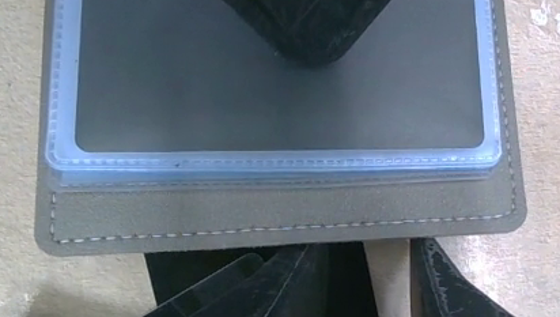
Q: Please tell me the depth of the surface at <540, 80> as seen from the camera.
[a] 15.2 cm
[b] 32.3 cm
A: [a]
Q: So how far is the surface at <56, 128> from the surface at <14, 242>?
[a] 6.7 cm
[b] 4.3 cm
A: [b]
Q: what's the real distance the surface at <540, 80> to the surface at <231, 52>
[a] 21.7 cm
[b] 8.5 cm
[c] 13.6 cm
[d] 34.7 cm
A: [b]
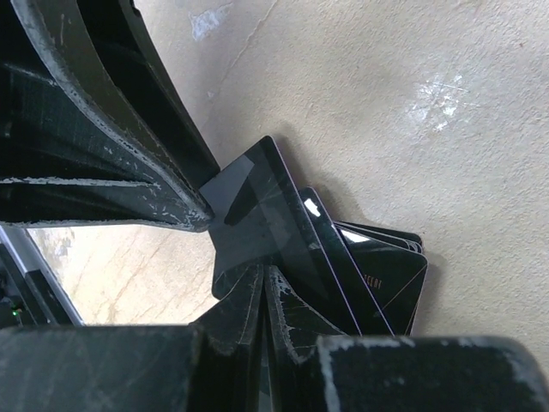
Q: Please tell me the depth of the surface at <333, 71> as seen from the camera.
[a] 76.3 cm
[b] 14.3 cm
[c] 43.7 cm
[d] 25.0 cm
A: [b]
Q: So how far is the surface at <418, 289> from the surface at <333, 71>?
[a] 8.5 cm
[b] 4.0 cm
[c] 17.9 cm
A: [a]
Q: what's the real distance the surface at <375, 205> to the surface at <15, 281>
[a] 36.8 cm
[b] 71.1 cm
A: [a]
